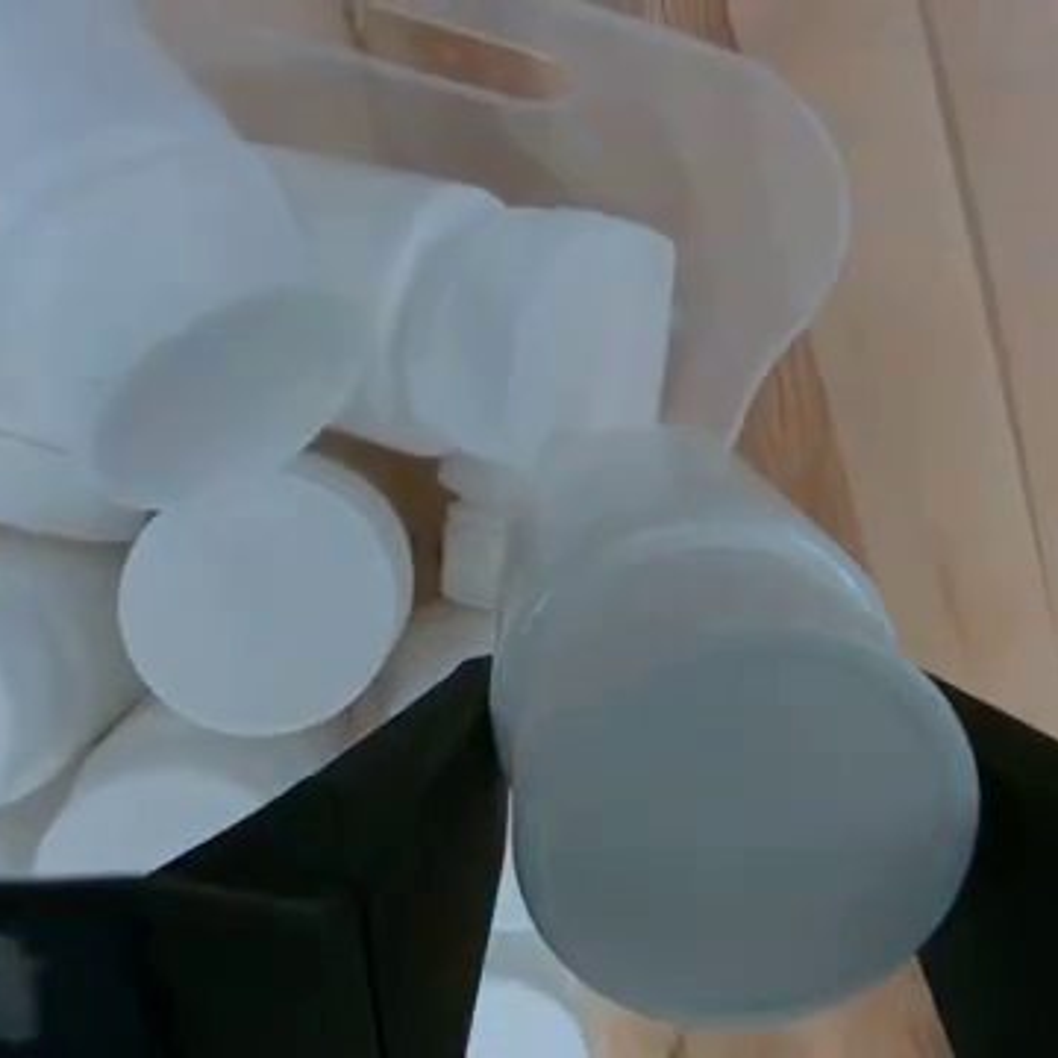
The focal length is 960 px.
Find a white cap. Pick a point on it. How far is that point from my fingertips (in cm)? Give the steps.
Where the fingertips would meet: pixel (698, 705), depth ≈ 11.0 cm
White cap: pixel (265, 589), depth ≈ 12.6 cm
Forward = object depth − fingertip depth = 12.6 − 11.0 = 1.6 cm
Right of the fingertips ≈ -5.6 cm
Down from the fingertips ≈ -1.2 cm
Distance = √(forward² + right² + down²) = √(1.6² + (-5.6)² + (-1.2)²) = 5.9 cm
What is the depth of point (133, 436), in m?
0.116
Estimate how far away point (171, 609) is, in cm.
12.3
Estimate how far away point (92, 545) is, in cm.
15.2
